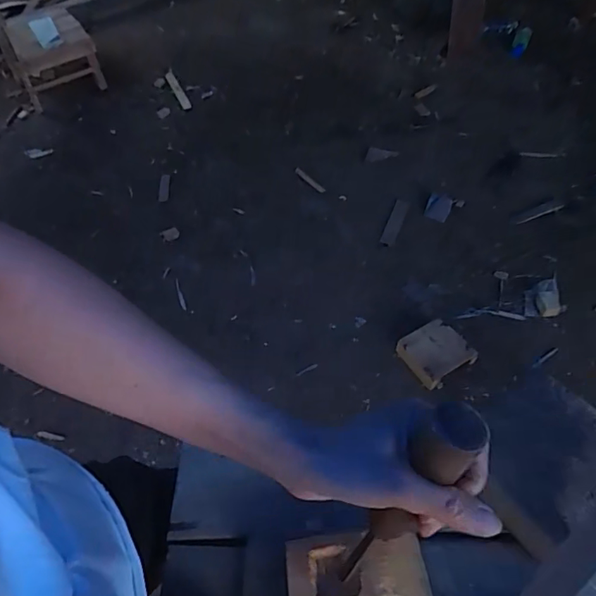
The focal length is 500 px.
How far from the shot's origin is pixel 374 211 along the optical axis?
175.0 centimetres

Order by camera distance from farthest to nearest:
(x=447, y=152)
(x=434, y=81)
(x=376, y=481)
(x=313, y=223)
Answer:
(x=434, y=81), (x=447, y=152), (x=313, y=223), (x=376, y=481)

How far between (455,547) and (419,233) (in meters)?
1.294

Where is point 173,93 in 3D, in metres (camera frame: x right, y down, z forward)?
(-0.554, -0.907, 2.231)

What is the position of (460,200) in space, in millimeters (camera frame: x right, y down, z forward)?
(575, -346, 1784)

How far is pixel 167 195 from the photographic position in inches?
72.24

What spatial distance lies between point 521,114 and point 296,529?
2.007 metres

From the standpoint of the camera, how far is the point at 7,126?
210.3 centimetres

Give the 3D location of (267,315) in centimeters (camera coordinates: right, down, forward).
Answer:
(-9.4, 5.3, 154.8)

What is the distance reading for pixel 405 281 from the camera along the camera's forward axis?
1.539m

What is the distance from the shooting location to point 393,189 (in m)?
1.814

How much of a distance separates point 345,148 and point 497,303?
2.826 ft

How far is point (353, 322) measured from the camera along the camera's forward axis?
4.859 ft

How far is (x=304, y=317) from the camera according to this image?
1516 millimetres

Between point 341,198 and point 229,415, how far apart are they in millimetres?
1559

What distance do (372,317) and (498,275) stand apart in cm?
43.2

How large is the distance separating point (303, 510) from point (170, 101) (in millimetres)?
2078

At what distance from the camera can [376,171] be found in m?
1.863

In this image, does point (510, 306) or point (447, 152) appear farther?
point (447, 152)

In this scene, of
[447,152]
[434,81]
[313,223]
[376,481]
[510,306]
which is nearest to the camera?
[376,481]

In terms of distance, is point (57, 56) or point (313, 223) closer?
point (313, 223)

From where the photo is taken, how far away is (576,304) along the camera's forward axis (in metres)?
1.461
